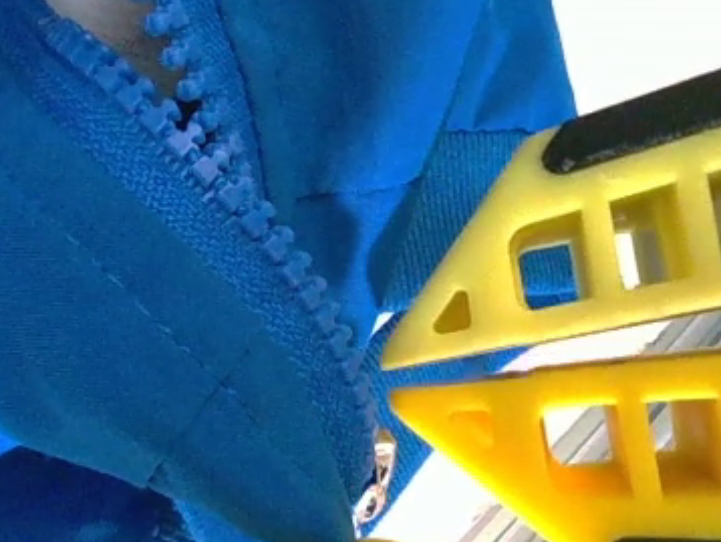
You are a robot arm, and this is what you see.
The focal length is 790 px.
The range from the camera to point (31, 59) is 10.0 cm.
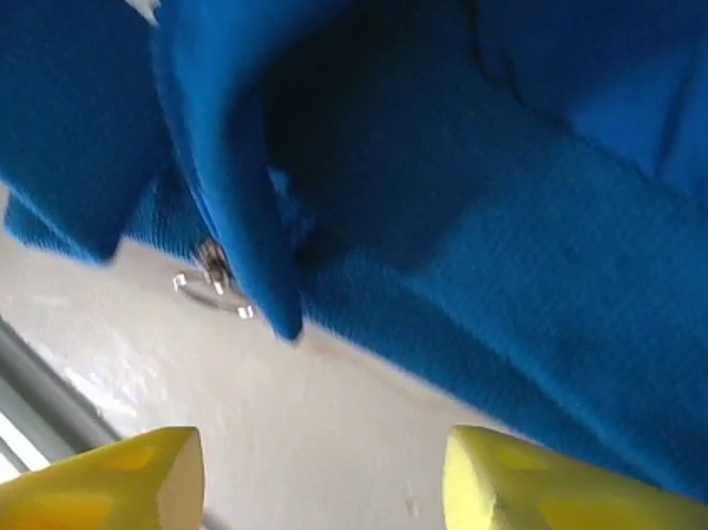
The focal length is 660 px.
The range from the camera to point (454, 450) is 9.0 cm.
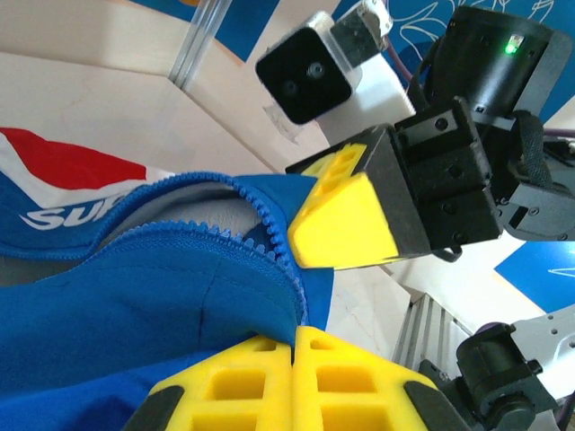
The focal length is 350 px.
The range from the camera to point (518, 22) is 19.1 cm.
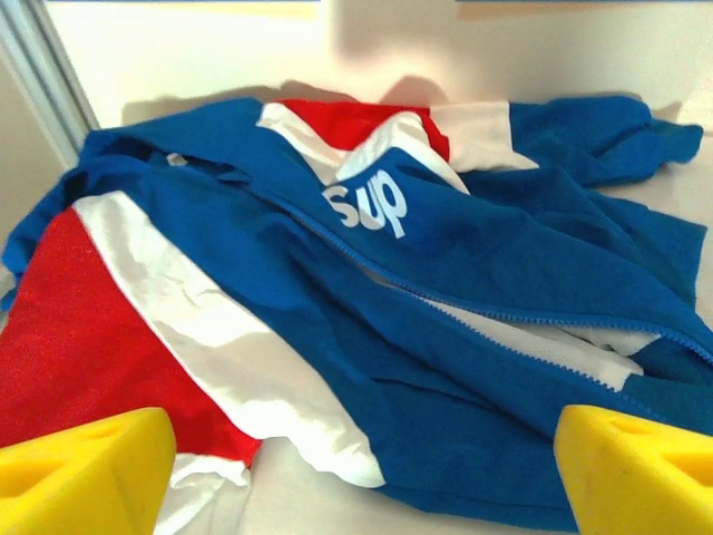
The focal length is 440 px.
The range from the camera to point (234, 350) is 25.4 cm.
